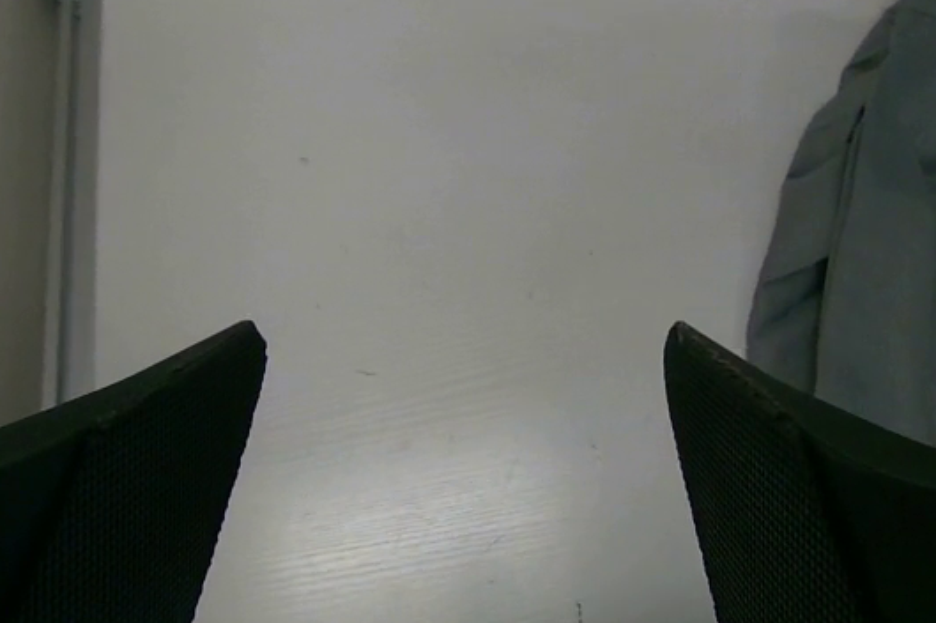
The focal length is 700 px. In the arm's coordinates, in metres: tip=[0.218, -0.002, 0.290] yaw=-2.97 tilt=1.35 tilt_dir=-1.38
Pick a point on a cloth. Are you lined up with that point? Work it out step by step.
Cloth: at (905, 292)
Spot straight below the gripper: (505, 506)
Error right in the image ≈ 0.234 m
Error up in the image ≈ 0.113 m
Image right, in the arm's axes = (cos(yaw), sin(yaw)) = (cos(-2.97), sin(-2.97)) = (-0.985, -0.171)
Image up, in the arm's axes = (-sin(yaw), cos(yaw)) = (0.171, -0.985)
Move = error right · image right + error up · image up = 0.234 · (-0.985, -0.171) + 0.113 · (0.171, -0.985) = (-0.211, -0.151) m
Target = tip + move = (0.218, -0.002) + (-0.211, -0.151) = (0.007, -0.153) m
Length of the move = √((-0.211)² + (-0.151)²) = 0.259 m
Lined up (within 0.02 m)? 0.259 ≥ 0.02, so no
